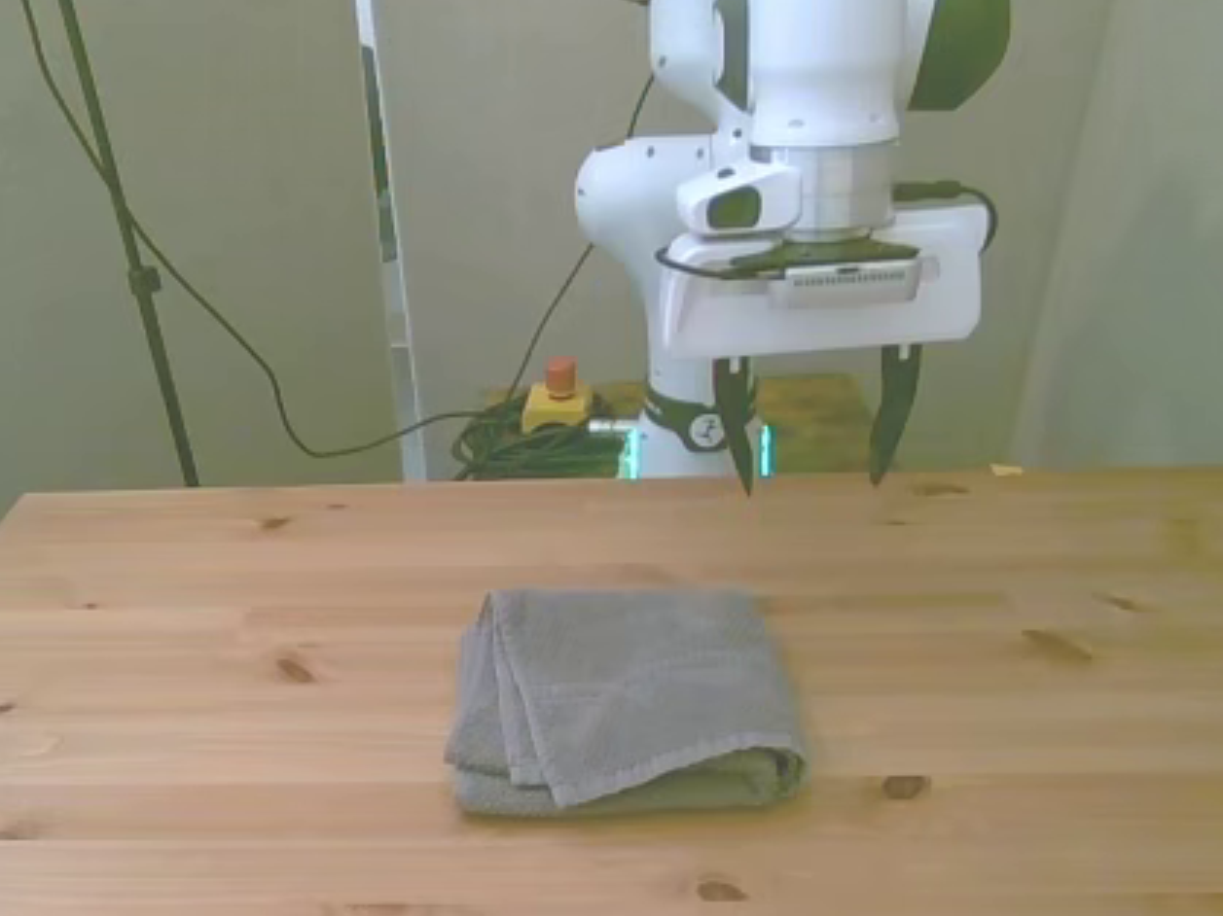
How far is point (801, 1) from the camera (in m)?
0.614
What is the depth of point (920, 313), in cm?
71.0
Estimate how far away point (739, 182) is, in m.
0.677
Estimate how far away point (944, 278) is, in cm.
70.1
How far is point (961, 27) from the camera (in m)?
0.687
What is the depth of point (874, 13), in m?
0.612
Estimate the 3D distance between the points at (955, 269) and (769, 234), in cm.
12.2
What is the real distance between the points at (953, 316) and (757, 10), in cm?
21.7
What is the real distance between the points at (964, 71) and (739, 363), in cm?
21.9
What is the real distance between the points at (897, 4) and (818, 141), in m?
0.078
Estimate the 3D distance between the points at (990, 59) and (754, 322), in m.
0.215
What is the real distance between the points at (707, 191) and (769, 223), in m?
0.046
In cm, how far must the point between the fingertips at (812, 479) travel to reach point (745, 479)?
4.9
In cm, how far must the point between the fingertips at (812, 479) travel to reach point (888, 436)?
5.7
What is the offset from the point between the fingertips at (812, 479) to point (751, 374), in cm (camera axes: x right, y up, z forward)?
-5.0, 6.4, -4.5
